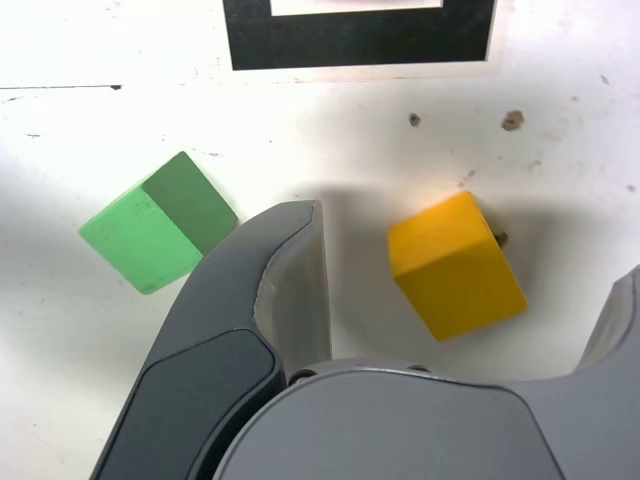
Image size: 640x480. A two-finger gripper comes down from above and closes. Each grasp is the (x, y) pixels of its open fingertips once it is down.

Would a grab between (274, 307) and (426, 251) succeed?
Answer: No

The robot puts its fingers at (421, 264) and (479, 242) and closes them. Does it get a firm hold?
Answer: No

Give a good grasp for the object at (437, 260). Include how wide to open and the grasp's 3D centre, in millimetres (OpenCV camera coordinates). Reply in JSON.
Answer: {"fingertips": [[388, 280], [519, 223]], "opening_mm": 61, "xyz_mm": [59, 6, 172]}

